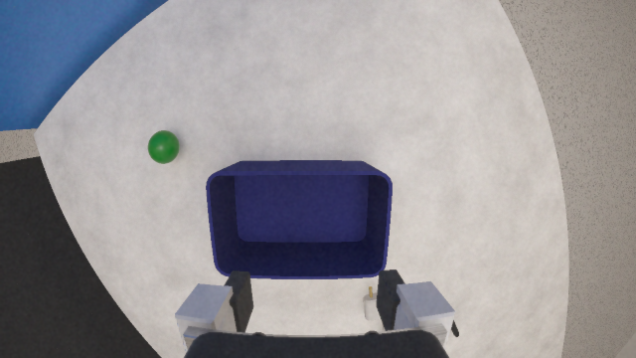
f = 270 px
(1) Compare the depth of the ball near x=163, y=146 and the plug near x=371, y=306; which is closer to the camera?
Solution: the ball
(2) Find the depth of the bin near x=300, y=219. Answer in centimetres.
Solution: 32.4 cm
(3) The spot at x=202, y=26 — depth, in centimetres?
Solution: 28.2 cm
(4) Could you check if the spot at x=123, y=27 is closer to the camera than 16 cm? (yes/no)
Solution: no
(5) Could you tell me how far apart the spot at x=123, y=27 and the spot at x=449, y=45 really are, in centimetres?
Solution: 44.9 cm
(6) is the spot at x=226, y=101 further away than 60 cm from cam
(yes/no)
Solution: no
